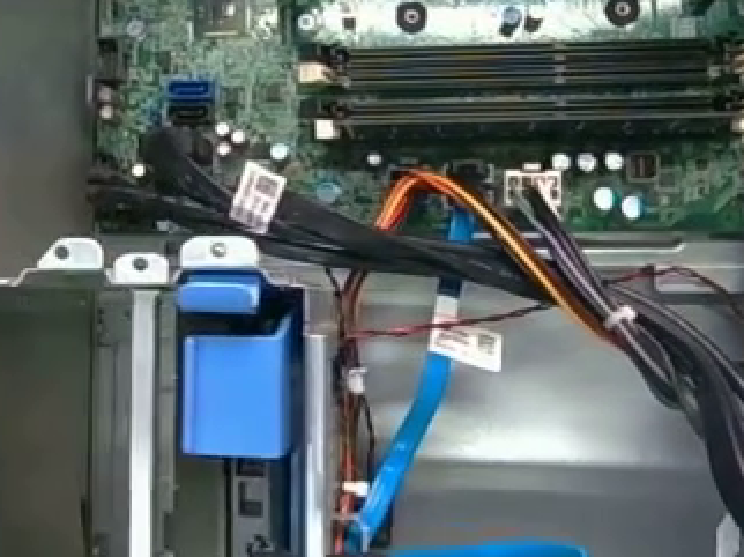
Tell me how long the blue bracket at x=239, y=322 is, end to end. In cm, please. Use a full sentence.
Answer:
The maximum extent of the blue bracket at x=239, y=322 is roughly 4.0 cm.
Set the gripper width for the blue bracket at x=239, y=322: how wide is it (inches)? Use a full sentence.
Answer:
The blue bracket at x=239, y=322 is approximately 1.0 in in width.
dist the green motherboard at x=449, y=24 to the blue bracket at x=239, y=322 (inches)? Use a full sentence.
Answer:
The Euclidean distance from the green motherboard at x=449, y=24 to the blue bracket at x=239, y=322 measures 7.1 in.
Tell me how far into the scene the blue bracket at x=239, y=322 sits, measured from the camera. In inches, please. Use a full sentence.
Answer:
The blue bracket at x=239, y=322 sits 8.1 in from the camera.
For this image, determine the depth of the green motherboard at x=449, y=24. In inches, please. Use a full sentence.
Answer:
Seen from the camera, the green motherboard at x=449, y=24 lies at a depth of 13.3 in.
